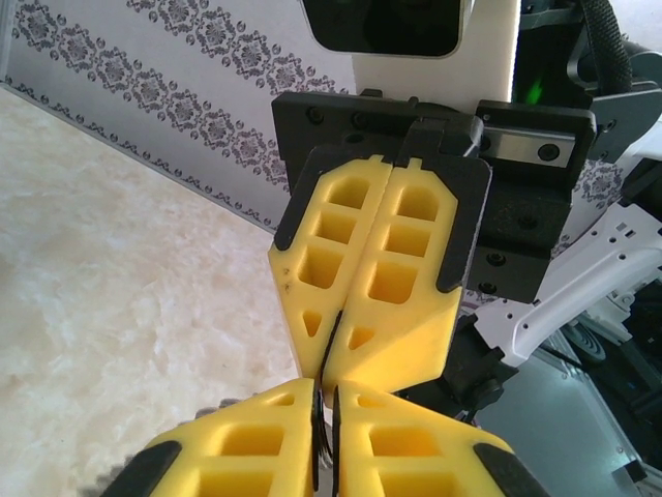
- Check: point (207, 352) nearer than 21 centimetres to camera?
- no
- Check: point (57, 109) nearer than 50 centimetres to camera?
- no
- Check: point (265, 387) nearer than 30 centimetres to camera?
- no
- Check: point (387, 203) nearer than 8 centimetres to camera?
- no
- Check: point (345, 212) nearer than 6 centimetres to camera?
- no
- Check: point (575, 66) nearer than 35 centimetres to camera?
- yes
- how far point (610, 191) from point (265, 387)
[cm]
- approximately 66.1 centimetres
